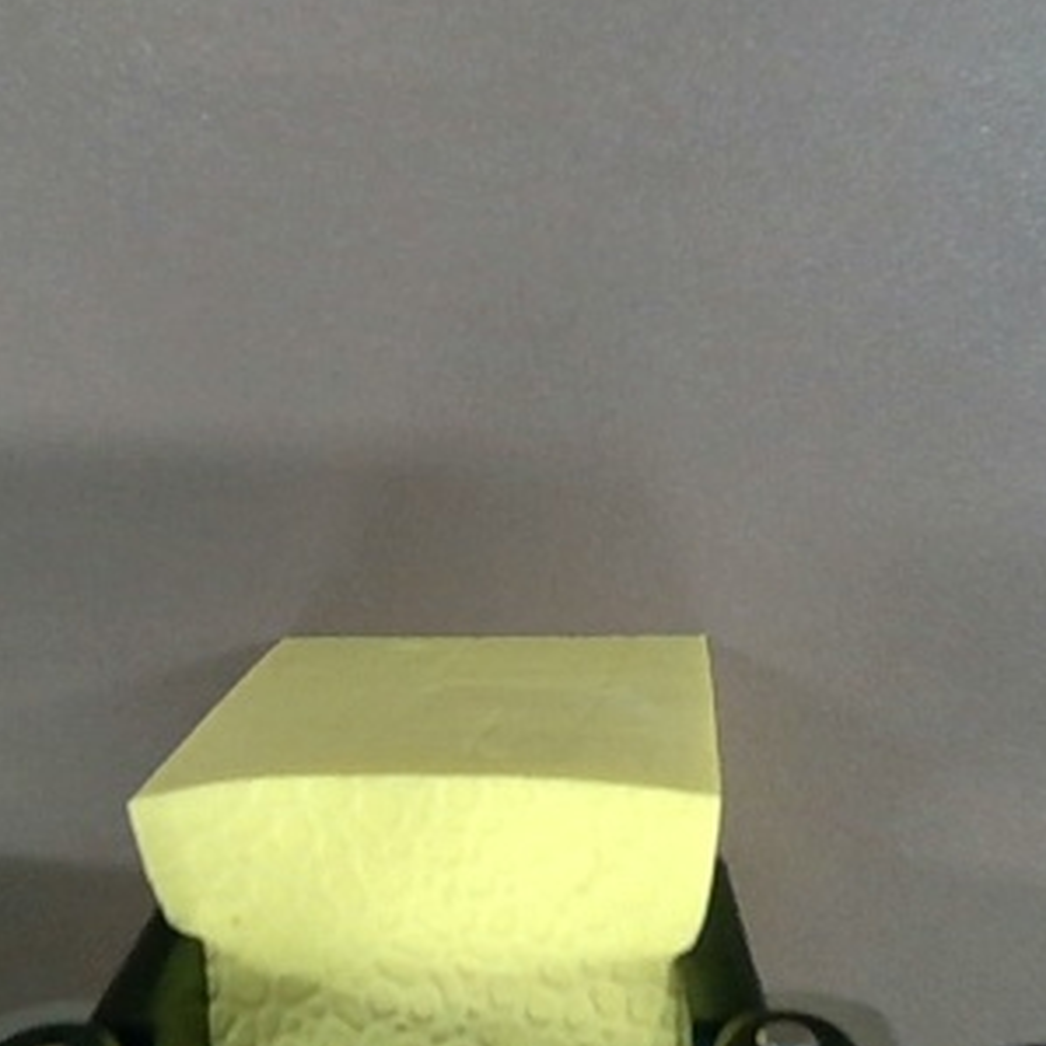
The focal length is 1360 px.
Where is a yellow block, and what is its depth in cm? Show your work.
Position in the image: (435, 848)
Edges: (211, 951), (676, 951)
Apparent size = 676 - 211 = 465 px
Physical size ≈ 4.5 cm
Depth = focal length · physical size / apparent size = 1360 · 4.5 / 465 = 13.2 cm
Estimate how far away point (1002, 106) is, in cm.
18.1
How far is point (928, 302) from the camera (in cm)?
18.4
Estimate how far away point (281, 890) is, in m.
0.126
